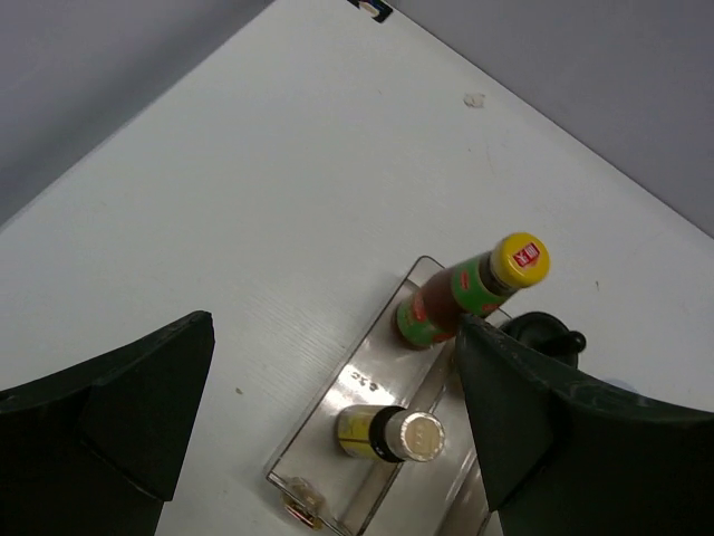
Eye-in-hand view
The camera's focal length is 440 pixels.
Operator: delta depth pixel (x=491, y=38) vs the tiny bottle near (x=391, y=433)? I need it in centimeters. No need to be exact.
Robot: 27
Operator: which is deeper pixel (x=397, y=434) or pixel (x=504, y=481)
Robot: pixel (x=397, y=434)
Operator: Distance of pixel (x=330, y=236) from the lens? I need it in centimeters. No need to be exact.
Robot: 45
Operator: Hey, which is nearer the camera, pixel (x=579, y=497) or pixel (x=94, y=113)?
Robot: pixel (x=579, y=497)
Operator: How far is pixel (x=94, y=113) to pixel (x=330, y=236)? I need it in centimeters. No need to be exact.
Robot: 26
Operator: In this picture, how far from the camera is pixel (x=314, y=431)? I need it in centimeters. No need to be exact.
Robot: 38
